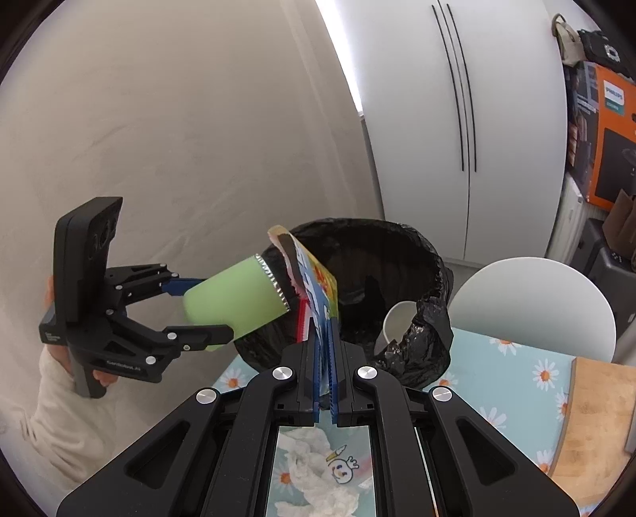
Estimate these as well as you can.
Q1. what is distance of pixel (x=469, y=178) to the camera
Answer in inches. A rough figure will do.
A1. approx. 37 in

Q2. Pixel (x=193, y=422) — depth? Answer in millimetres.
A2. approx. 51 mm

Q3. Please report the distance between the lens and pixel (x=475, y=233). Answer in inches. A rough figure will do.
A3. approx. 44 in

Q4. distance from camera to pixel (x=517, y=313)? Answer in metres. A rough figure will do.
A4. approx. 0.32 m

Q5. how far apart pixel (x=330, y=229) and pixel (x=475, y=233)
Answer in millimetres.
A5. approx. 1125 mm

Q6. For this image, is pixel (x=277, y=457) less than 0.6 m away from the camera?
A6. yes

